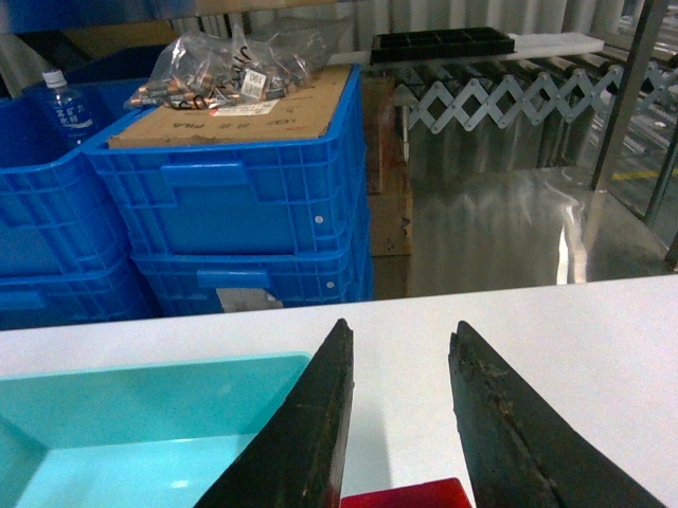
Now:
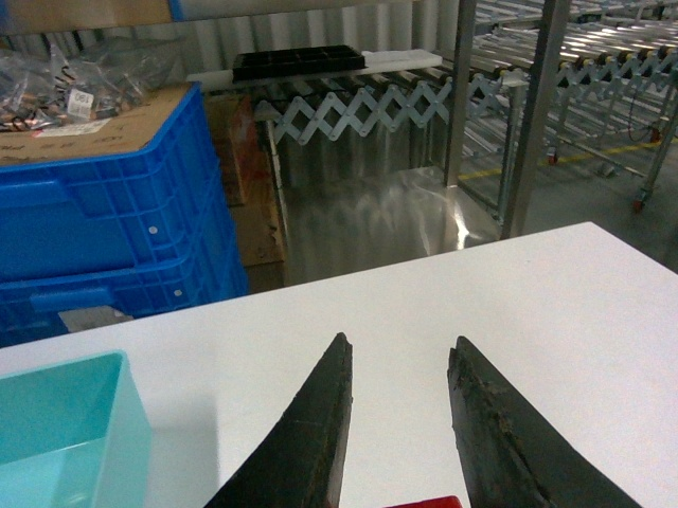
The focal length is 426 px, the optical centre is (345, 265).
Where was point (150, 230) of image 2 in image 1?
[317, 219]
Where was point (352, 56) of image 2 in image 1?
[500, 39]
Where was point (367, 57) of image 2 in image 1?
[516, 41]
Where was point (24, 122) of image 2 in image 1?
[203, 100]
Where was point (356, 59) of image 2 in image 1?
[505, 43]
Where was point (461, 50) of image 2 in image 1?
[645, 34]
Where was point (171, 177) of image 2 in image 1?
[341, 166]
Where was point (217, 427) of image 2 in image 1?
[385, 443]
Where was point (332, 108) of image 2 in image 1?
[472, 96]
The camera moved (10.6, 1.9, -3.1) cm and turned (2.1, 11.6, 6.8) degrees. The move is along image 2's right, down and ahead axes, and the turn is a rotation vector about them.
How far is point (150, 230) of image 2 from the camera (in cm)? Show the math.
Match in image 1: (317, 219)
Lens distortion: small
Without the rotation = (317, 219) rotated by (-2.1, -11.6, -6.8) degrees = (224, 242)
Disparity in x = 224 − 150 = 74 px
Pixels from centre = 224 − 345 = -121 px
Depth = (focal length × move right − pixels from centre × move ahead) / disparity = (426 × 10.6 − (-121) × (-3.1)) / 74 = (4515.6 − 375.1) / 74 = 4140.5 / 74 = 56.0 cm
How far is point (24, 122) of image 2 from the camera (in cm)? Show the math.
Match in image 1: (203, 100)
Lens distortion: small
Without the rotation = (203, 100) rotated by (-2.1, -11.6, -6.8) degrees = (81, 127)
Disparity in x = 81 − 24 = 57 px
Pixels from centre = 81 − 345 = -264 px
Depth = (focal length × move right − pixels from centre × move ahead) / disparity = (426 × 10.6 − (-264) × (-3.1)) / 57 = (4515.6 − 818.4) / 57 = 3697.2 / 57 = 64.9 cm
